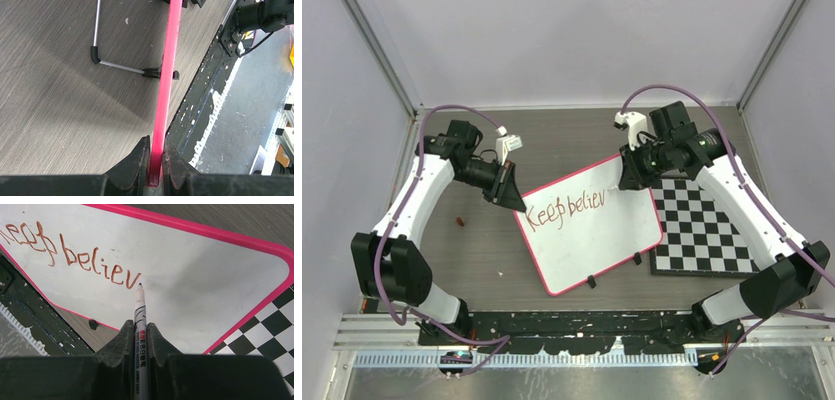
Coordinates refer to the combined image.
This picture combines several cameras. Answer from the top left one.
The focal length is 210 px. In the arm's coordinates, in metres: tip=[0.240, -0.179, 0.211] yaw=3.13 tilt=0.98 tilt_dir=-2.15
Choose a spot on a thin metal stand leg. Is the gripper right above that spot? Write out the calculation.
Thin metal stand leg: pixel (96, 32)
Where the gripper would land: (70, 118)
Gap right in the picture ≈ 0.042 m
Gap up in the picture ≈ 0.127 m
Picture right, in the arm's axes = (cos(yaw), sin(yaw)) = (cos(3.13), sin(3.13)) = (-1.000, 0.012)
Picture up, in the arm's axes = (-sin(yaw), cos(yaw)) = (-0.012, -1.000)
Move = gap right × picture right + gap up × picture up = 0.042 × (-1.000, 0.012) + 0.127 × (-0.012, -1.000) = (-0.044, -0.126) m
Goal = tip + move = (0.240, -0.179) + (-0.044, -0.126) = (0.196, -0.305) m
Length of the move = √((-0.044)² + (-0.126)²) = 0.133 m
Lined up (within 0.02 m)? 0.133 ≥ 0.02, so no
